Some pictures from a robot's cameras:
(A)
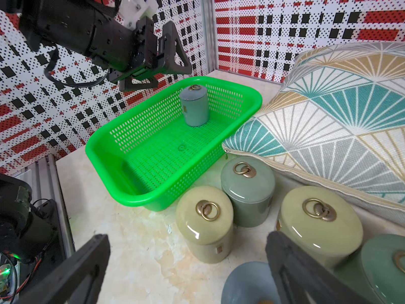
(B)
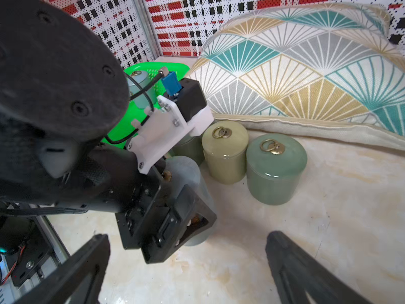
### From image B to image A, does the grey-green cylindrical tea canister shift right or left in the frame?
left

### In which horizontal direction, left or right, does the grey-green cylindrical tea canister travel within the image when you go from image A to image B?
right

